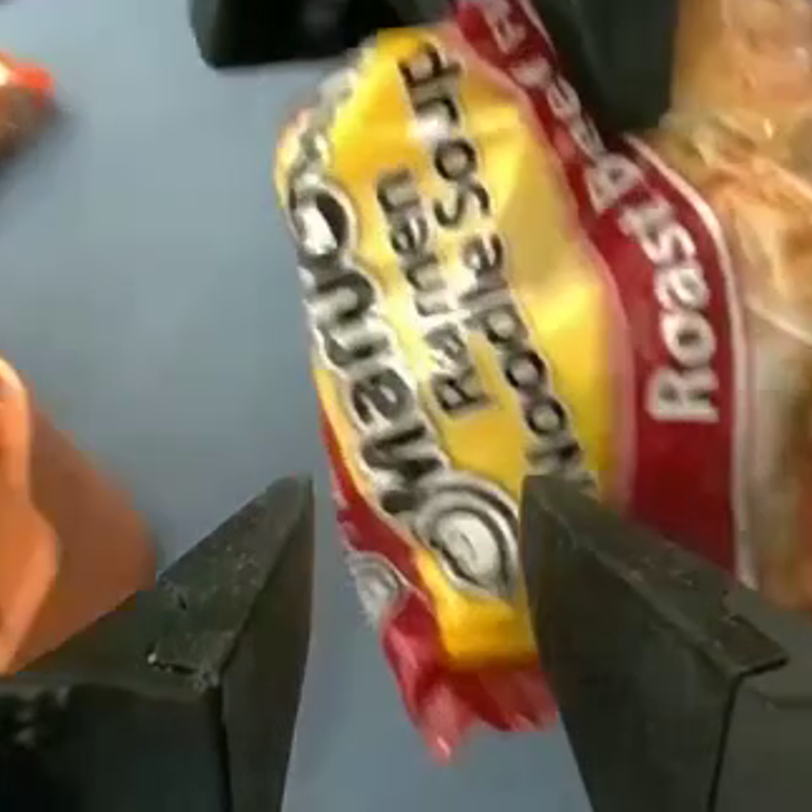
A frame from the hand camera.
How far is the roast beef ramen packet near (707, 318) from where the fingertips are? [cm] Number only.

4.5

